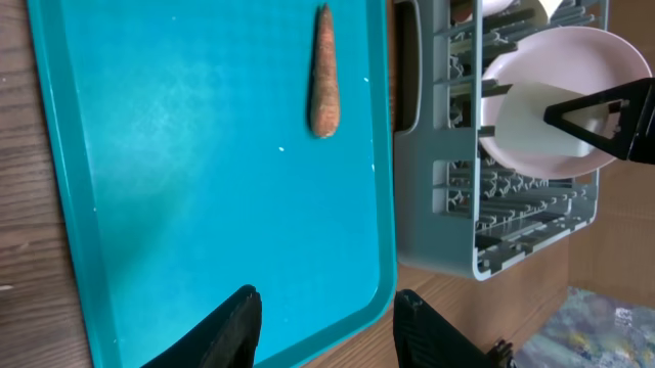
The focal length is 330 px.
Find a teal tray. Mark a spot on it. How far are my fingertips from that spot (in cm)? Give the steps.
Where the fingertips would meet: pixel (324, 302), depth ≈ 9.5 cm
Teal tray: pixel (217, 202), depth ≈ 27.3 cm
Ahead = object depth − fingertip depth = 27.3 − 9.5 = 17.8 cm
Right of the fingertips ≈ -9.0 cm
Down from the fingertips ≈ -1.9 cm
Total distance = √(ahead² + right² + down²) = √(17.8² + (-9.0)² + (-1.9)²) = 20.0 cm
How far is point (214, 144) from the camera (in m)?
0.268
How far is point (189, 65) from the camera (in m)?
0.253
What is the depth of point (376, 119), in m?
0.380
